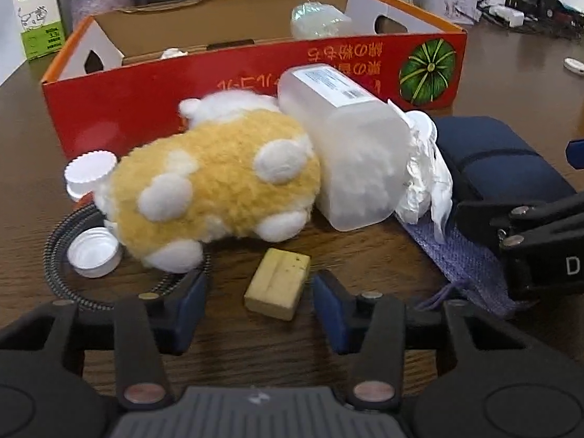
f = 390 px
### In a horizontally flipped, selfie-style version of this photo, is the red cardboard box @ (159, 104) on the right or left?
right

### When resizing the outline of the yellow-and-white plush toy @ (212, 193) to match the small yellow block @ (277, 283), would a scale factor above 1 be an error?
yes

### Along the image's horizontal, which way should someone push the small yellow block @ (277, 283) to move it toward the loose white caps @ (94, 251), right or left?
left

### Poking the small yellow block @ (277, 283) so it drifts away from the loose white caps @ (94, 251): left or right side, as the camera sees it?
left

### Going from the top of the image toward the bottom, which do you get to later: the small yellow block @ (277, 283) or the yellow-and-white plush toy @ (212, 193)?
the small yellow block

